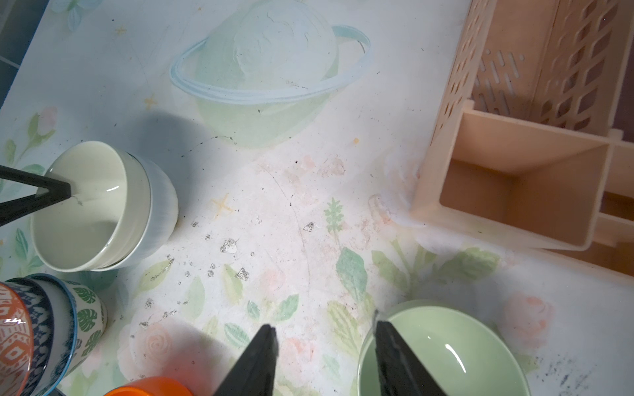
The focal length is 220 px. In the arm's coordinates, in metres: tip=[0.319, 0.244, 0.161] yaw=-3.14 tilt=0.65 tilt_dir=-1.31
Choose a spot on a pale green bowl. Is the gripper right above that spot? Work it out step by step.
Pale green bowl: at (465, 356)
Spot straight below the gripper: (346, 279)
Error right in the picture ≈ 0.111 m
Error up in the picture ≈ -0.061 m
Picture right, in the arm's axes = (cos(yaw), sin(yaw)) = (cos(-3.14), sin(-3.14)) = (-1.000, -0.002)
Picture up, in the arm's axes = (-sin(yaw), cos(yaw)) = (0.002, -1.000)
Move = error right × picture right + error up × picture up = 0.111 × (-1.000, -0.002) + (-0.061) × (0.002, -1.000) = (-0.111, 0.061) m
Goal = tip + move = (0.319, 0.244) + (-0.111, 0.061) = (0.208, 0.305) m
Distance to move = √((-0.111)² + 0.061²) = 0.127 m
Lined up (within 0.02 m)? 0.127 ≥ 0.02, so no
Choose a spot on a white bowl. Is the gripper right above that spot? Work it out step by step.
White bowl: at (163, 201)
Spot straight below the gripper: (346, 279)
Error right in the picture ≈ -0.186 m
Error up in the picture ≈ 0.073 m
Picture right, in the arm's axes = (cos(yaw), sin(yaw)) = (cos(-3.14), sin(-3.14)) = (-1.000, -0.002)
Picture up, in the arm's axes = (-sin(yaw), cos(yaw)) = (0.002, -1.000)
Move = error right × picture right + error up × picture up = -0.186 × (-1.000, -0.002) + 0.073 × (0.002, -1.000) = (0.186, -0.073) m
Goal = tip + move = (0.319, 0.244) + (0.186, -0.073) = (0.505, 0.171) m
Distance to move = √(0.186² + (-0.073)²) = 0.200 m
Lined up (within 0.02 m)? 0.200 ≥ 0.02, so no
